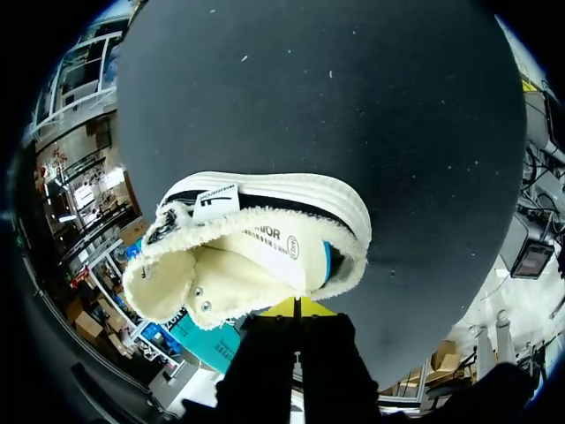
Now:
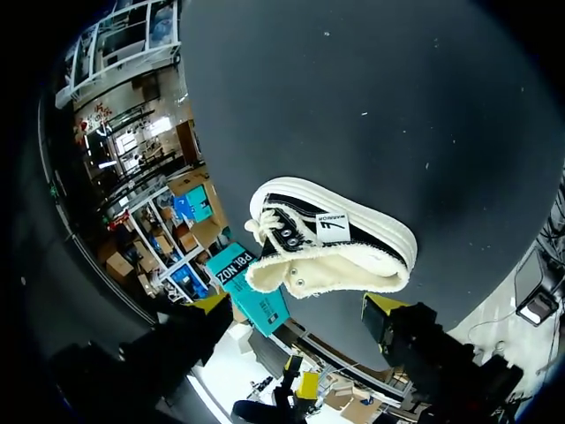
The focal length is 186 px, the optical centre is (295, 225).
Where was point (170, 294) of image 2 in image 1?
[146, 353]
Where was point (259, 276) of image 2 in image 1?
[146, 298]
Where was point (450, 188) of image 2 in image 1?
[378, 89]
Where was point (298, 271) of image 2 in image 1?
[204, 291]
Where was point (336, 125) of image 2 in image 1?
[218, 87]
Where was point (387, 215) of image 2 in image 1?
[298, 173]
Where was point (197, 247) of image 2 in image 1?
hidden
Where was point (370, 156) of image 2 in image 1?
[257, 101]
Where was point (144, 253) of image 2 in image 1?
[110, 312]
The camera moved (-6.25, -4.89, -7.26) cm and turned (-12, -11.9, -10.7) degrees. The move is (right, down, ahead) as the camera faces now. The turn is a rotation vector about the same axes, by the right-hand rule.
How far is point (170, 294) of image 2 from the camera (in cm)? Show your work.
Match in image 1: (146, 353)
Lens distortion: too large to triangulate
Depth by eye ~ 270.3 cm
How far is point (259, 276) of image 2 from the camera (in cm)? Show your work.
Match in image 1: (146, 298)
Lens distortion: too large to triangulate
Depth by eye ~ 21.0 cm
